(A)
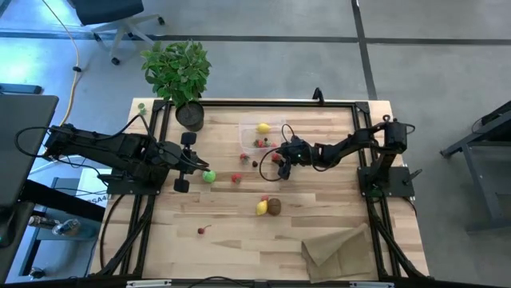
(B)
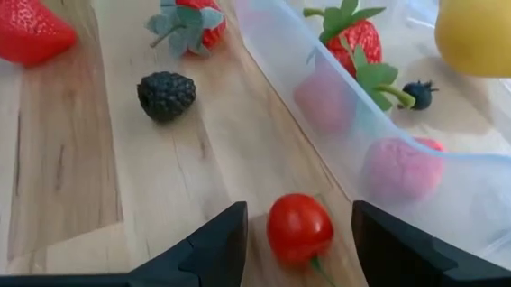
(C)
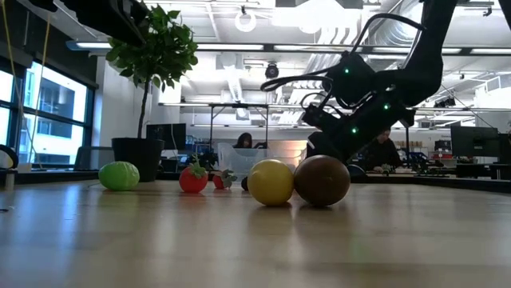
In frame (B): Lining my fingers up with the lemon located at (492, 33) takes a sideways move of 3.5 inches to the right.
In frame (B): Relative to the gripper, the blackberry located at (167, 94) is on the left.
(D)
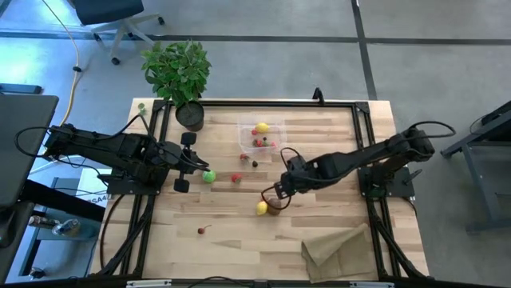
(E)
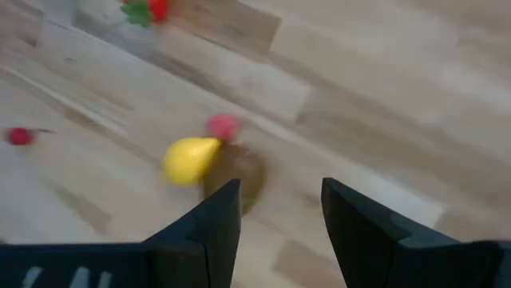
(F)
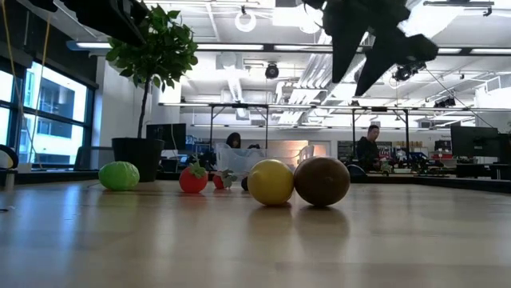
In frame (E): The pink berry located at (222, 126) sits 5.4 inches from the gripper's fingertips.
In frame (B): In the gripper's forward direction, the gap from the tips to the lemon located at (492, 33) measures 1.9 inches.
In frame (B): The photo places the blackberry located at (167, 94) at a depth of 5.4 inches.
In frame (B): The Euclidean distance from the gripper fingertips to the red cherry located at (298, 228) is 0.4 inches.
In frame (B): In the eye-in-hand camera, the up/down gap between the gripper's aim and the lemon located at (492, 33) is 2.6 inches up.
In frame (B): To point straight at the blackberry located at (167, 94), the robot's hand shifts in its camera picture up.
